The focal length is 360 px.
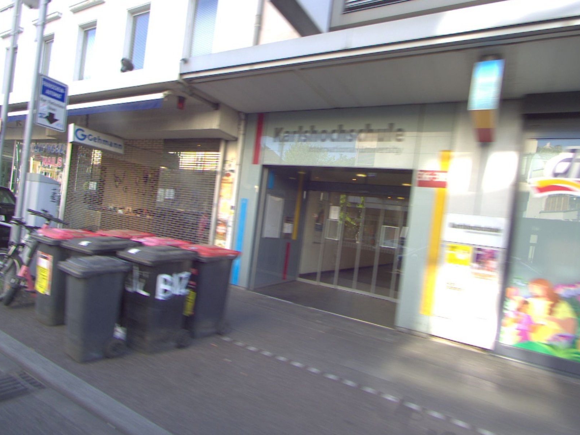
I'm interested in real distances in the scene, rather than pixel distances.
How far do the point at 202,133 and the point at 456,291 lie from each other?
539 centimetres

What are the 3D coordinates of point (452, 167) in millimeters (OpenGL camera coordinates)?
(2372, 707, -5399)

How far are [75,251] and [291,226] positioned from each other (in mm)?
5046

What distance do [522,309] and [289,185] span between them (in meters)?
4.78

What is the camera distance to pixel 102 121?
8.61m

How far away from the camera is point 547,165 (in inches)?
193

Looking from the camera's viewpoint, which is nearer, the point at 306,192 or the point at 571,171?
the point at 571,171

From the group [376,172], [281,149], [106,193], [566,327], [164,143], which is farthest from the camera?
[106,193]

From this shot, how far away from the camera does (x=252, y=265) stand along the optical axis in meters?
6.98

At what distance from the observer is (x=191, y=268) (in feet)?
12.8

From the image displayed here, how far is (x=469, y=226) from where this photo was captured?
207 inches

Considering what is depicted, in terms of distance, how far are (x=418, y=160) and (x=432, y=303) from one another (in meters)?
2.08

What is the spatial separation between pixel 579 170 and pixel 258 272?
5.28 meters

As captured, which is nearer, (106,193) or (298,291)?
(298,291)

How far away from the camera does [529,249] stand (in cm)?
492

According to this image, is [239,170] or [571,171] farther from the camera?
[239,170]

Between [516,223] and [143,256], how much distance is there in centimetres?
476

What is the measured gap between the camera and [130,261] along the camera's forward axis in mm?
3524

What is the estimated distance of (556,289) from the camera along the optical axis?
472 cm

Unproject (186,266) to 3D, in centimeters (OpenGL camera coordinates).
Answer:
(-111, -51, -375)

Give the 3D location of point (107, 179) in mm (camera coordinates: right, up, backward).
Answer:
(-5924, 1193, -11372)

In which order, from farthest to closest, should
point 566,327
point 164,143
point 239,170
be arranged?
point 164,143 > point 239,170 > point 566,327

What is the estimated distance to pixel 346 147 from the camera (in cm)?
619
